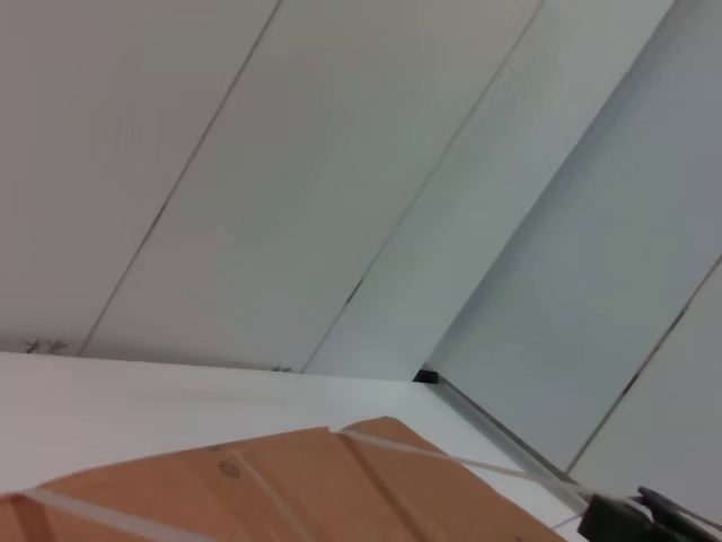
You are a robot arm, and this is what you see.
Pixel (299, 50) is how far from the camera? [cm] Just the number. 75
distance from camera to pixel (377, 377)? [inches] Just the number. 51
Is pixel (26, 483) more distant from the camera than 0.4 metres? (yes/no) Yes.
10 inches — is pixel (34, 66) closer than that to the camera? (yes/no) No.
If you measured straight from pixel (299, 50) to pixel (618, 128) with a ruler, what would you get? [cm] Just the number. 80
